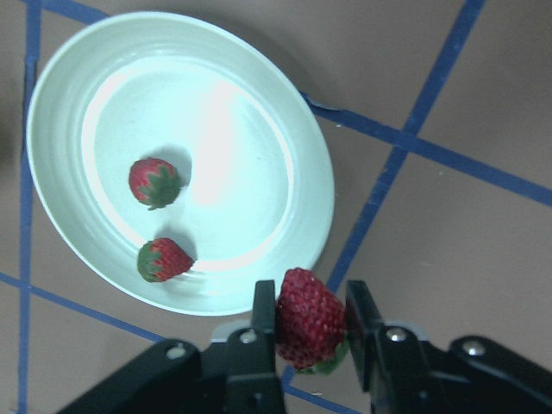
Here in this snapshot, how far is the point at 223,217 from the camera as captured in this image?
0.279 meters

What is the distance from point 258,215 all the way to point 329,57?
0.360ft

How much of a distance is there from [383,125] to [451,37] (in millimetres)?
57

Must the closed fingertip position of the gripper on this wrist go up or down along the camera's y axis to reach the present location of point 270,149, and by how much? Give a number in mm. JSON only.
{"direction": "up", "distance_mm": 74}

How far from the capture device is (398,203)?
26.0 cm

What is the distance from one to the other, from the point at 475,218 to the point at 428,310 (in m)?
0.079

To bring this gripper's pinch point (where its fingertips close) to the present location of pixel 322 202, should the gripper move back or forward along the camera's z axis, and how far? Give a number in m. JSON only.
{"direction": "forward", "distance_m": 0.089}

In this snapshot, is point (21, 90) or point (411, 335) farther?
point (21, 90)

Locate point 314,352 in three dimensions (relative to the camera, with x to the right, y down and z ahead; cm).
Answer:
(1.1, 5.2, 14.3)

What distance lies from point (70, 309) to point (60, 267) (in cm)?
4.4

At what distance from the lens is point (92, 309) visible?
34.9 centimetres

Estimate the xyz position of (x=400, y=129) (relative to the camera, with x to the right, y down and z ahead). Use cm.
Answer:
(7.0, -4.5, 23.9)

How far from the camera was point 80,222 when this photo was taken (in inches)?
11.20

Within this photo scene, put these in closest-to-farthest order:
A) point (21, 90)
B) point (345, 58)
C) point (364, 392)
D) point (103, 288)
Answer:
point (364, 392), point (345, 58), point (21, 90), point (103, 288)

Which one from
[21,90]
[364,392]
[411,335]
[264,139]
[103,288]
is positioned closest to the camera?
[411,335]

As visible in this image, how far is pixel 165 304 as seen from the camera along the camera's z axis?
29.4cm

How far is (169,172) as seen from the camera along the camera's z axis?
252mm

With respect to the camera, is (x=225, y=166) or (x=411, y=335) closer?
(x=411, y=335)

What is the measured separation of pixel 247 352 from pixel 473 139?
0.193 m

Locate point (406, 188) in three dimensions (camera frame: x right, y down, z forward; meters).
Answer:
(0.078, -0.011, 0.254)

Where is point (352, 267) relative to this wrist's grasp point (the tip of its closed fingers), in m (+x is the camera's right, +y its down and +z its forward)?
(0.038, 0.005, 0.128)

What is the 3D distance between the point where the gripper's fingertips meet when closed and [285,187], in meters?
0.112

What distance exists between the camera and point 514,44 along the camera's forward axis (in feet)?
0.692

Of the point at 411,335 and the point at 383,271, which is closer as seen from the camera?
the point at 411,335

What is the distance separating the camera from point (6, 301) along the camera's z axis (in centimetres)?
36.3

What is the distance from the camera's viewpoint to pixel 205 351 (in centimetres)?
10.9

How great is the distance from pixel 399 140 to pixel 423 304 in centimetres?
12.4
